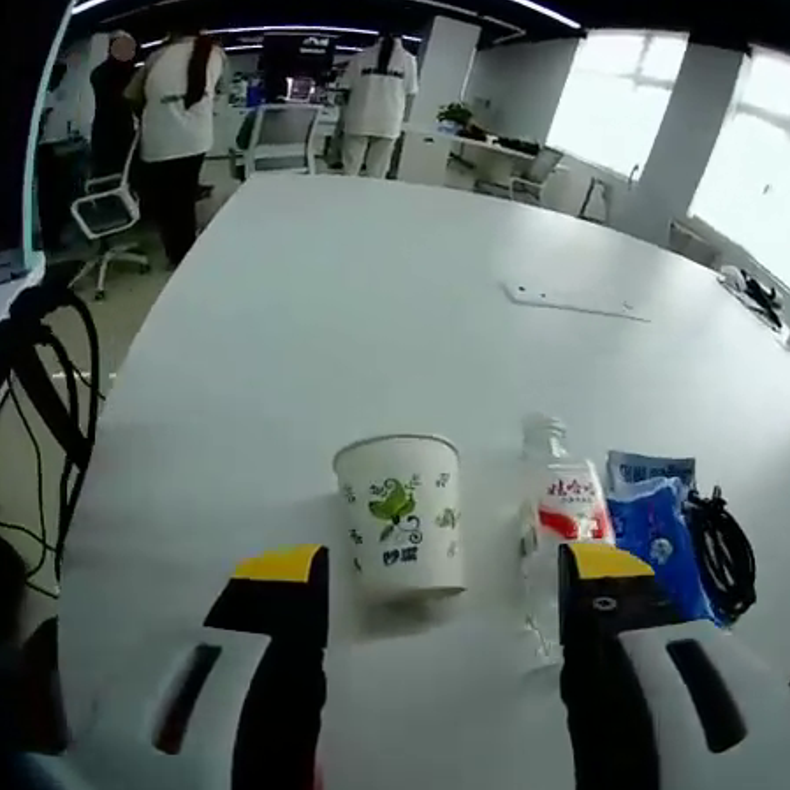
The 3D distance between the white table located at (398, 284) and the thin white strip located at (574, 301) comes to 27.1 cm.
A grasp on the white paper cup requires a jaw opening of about 5.6 cm.
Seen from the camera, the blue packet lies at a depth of 21.7 cm.
